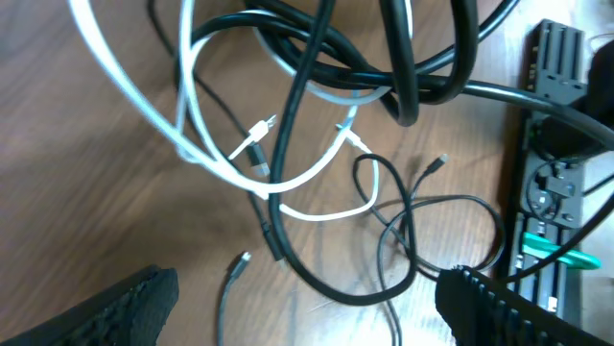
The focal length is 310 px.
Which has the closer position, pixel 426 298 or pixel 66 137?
pixel 426 298

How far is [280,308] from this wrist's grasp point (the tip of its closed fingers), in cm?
24.2

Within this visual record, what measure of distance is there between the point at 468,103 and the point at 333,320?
319 millimetres

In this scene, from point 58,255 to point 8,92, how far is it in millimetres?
209

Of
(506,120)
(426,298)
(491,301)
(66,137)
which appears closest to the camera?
(491,301)

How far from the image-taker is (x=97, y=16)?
1.334 feet

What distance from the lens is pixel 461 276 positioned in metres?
0.09

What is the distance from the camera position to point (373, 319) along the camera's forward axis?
1.039ft

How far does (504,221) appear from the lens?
0.36m

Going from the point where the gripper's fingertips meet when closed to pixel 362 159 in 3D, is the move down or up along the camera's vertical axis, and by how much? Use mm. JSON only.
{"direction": "up", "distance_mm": 51}

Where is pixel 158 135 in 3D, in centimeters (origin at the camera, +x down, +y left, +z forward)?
(-4.5, 17.5, 36.1)

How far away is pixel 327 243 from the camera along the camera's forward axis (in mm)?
337

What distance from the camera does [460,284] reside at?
0.288 feet

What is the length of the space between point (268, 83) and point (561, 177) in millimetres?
364

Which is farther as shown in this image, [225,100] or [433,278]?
[225,100]

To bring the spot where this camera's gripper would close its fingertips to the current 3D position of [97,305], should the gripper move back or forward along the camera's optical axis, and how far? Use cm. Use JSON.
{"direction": "back", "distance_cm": 2.8}

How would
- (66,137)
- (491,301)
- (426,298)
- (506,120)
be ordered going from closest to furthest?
1. (491,301)
2. (426,298)
3. (66,137)
4. (506,120)

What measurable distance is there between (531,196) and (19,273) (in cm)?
53.9

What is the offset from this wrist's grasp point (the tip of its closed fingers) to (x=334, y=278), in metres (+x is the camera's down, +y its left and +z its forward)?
(0.076, -0.027, 0.231)

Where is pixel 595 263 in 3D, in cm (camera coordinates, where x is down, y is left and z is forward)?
(9.2, -29.1, 31.4)

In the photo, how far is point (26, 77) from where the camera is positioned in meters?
0.37

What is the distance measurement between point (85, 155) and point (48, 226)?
0.08 metres

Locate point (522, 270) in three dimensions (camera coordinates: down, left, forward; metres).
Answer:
(0.102, -0.225, 0.326)

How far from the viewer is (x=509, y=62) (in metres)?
0.44

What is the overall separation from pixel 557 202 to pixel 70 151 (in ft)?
1.81

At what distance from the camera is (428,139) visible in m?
0.39

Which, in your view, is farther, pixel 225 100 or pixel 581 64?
pixel 581 64
